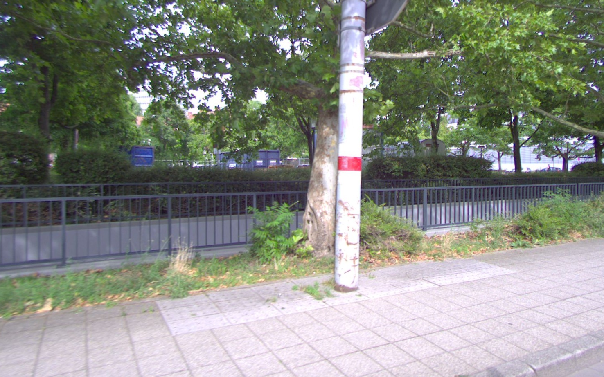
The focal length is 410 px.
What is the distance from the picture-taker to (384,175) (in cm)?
1558

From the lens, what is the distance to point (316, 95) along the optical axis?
21.0 ft

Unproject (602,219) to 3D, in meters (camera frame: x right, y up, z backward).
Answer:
(6.34, -0.63, -8.45)

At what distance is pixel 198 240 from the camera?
35.0ft

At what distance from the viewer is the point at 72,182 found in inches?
407

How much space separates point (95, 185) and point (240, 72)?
6.28m

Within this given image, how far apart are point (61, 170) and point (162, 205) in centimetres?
256

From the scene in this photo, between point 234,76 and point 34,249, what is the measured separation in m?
6.30

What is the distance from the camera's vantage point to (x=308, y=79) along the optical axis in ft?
19.7

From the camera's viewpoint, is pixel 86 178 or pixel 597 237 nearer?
pixel 597 237

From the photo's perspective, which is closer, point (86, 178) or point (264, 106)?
point (86, 178)

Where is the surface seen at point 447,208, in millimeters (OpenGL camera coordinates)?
(5336, -703, -14790)

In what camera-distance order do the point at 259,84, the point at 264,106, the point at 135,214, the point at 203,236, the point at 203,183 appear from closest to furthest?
the point at 259,84 < the point at 135,214 < the point at 203,236 < the point at 203,183 < the point at 264,106

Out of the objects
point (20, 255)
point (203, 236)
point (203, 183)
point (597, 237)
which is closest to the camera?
point (597, 237)

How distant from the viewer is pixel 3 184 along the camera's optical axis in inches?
408

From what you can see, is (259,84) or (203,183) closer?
(259,84)

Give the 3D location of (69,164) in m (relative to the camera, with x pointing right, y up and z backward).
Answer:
(-5.78, 0.57, -10.24)

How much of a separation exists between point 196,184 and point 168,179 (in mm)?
756

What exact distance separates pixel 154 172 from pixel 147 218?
1.34 m

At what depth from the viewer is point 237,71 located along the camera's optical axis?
241 inches

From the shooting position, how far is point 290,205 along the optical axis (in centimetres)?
617

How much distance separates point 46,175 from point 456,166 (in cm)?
1427

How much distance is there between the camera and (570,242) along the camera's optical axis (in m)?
7.28
